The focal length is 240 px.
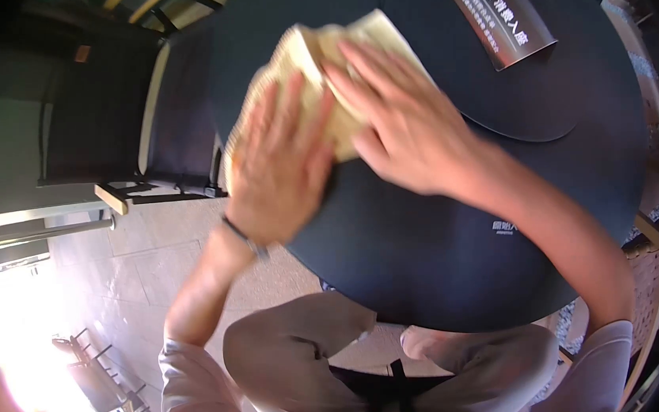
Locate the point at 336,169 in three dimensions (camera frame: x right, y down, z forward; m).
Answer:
(0.007, -0.037, 0.242)

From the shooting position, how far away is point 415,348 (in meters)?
0.560

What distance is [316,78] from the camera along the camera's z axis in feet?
0.726

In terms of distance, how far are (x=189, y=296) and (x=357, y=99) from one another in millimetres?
271

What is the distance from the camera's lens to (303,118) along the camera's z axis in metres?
0.230

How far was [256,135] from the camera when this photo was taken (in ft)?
0.769

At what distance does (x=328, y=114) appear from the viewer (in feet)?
0.760

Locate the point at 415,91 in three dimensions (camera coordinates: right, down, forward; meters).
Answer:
(0.077, -0.104, 0.192)

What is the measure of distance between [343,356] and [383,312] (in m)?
0.626

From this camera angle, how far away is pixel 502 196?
157 mm

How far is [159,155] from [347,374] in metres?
0.802

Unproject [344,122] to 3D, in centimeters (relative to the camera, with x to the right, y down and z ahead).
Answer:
(1.5, -8.3, 23.2)

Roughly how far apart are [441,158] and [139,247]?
1.335m

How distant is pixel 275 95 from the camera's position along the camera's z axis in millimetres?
237

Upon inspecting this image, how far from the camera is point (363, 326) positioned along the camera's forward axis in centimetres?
58.0

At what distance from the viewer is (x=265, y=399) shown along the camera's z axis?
25.4 centimetres
